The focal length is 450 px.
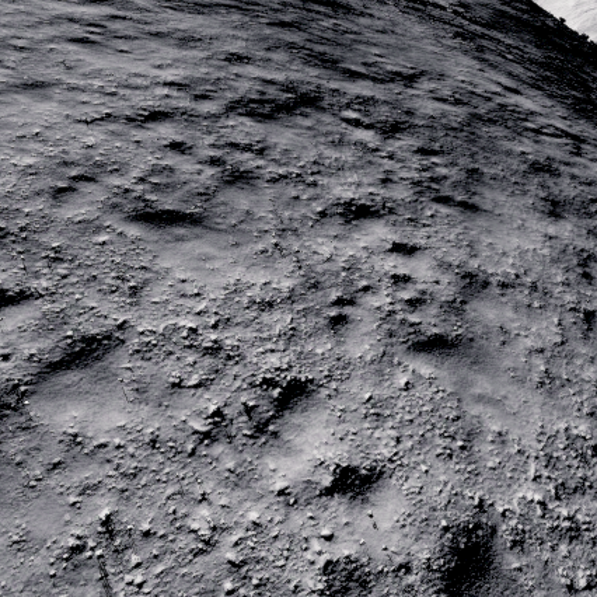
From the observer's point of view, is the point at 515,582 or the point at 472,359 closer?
the point at 515,582

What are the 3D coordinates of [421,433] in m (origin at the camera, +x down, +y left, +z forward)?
(1.45, -1.29, 5.12)

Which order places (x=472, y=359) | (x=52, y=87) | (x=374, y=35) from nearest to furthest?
1. (x=472, y=359)
2. (x=52, y=87)
3. (x=374, y=35)

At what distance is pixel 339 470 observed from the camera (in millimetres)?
4512

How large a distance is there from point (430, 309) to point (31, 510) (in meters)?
5.32

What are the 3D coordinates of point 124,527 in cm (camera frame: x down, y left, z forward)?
(182, 141, 358)

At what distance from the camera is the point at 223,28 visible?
38.7 ft

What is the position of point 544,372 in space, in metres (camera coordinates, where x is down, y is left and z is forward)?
(0.98, -3.32, 6.61)

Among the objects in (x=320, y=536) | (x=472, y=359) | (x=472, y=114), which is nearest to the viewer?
(x=320, y=536)

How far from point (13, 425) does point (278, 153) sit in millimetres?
6272

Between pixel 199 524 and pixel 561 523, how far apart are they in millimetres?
3714

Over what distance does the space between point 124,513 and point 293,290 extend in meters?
3.29

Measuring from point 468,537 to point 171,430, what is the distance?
2.95 meters

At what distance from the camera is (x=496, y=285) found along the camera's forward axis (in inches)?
302

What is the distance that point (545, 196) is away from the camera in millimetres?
11190

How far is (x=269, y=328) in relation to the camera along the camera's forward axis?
5.43 metres

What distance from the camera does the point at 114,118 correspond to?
7332mm

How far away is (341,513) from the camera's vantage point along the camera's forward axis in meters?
4.23

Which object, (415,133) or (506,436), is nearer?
(506,436)

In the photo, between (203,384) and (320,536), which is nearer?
(320,536)

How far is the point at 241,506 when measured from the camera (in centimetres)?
398

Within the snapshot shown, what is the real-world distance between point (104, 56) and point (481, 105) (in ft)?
37.5

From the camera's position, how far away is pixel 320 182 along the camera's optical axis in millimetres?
8045
